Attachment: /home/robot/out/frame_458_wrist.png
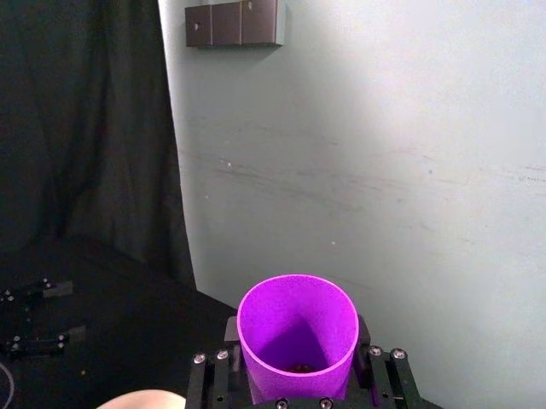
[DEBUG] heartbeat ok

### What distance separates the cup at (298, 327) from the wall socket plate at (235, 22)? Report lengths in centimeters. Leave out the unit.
76.3

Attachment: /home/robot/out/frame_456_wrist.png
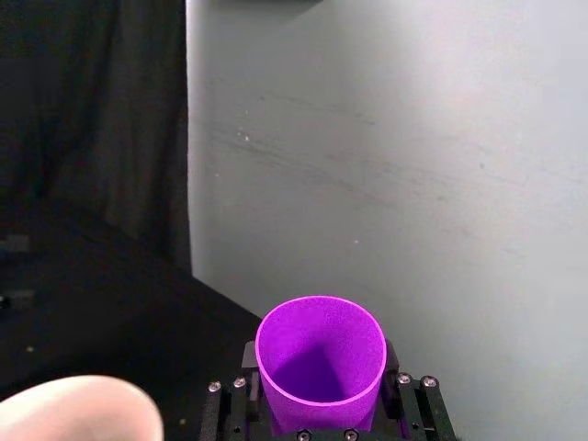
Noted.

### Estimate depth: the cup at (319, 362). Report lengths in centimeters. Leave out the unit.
16.6

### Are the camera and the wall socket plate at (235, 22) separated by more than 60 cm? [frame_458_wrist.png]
yes

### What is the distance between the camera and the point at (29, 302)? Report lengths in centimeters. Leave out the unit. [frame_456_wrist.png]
34.6

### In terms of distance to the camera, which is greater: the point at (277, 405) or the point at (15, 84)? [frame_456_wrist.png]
point at (15, 84)

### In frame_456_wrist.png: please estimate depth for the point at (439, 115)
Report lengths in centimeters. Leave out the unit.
60.0

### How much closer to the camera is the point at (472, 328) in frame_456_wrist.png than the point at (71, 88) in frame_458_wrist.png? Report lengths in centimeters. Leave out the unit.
13.3

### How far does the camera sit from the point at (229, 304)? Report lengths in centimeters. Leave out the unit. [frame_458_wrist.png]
107.6

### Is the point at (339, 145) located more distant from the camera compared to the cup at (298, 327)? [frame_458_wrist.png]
yes

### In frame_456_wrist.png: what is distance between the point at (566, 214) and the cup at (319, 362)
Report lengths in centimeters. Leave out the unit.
54.1

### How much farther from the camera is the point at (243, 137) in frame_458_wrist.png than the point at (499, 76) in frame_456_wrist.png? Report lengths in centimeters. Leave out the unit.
32.4

